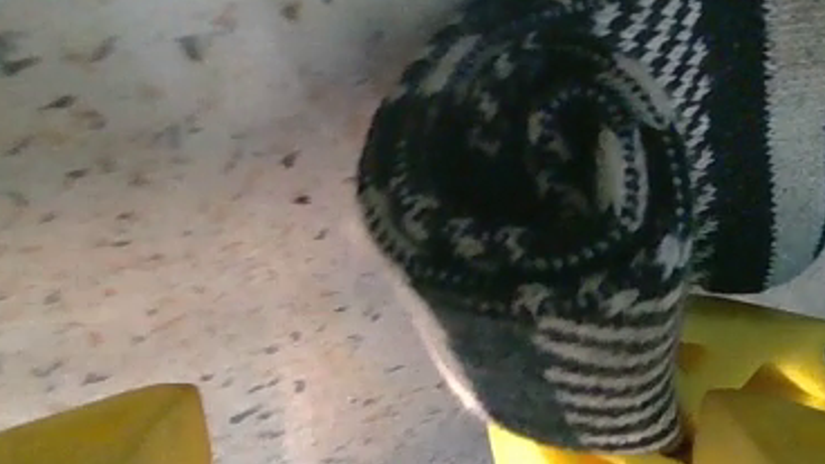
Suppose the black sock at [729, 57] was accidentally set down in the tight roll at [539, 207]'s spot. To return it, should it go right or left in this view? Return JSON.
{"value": "right"}
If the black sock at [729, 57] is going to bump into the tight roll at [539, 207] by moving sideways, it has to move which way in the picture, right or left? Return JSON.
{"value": "left"}
